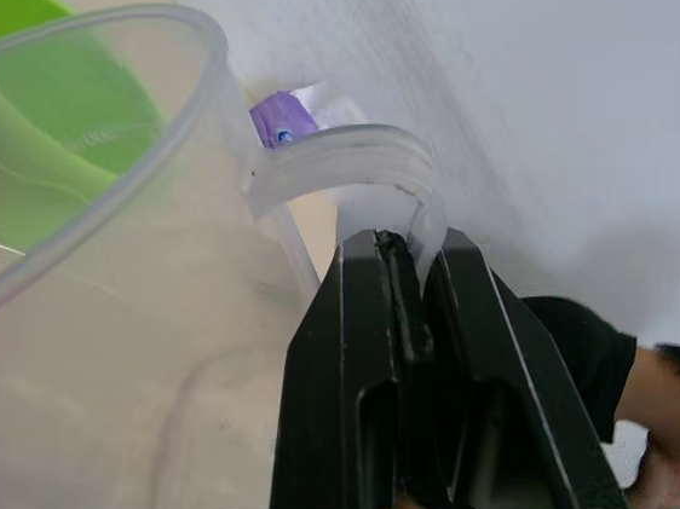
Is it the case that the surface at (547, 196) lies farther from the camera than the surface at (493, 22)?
yes
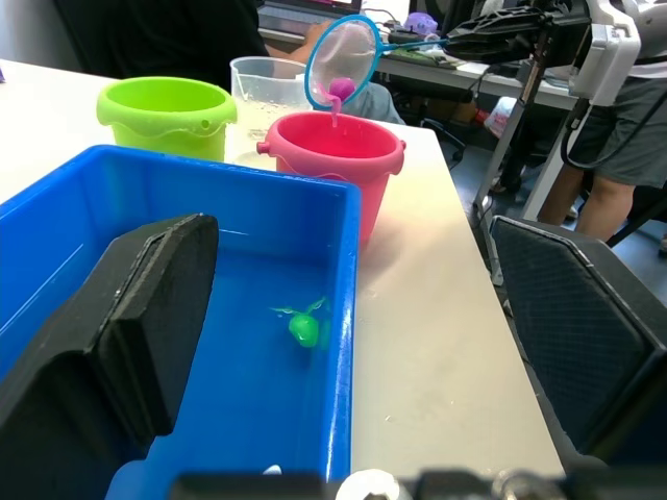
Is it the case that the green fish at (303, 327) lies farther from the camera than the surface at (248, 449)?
yes
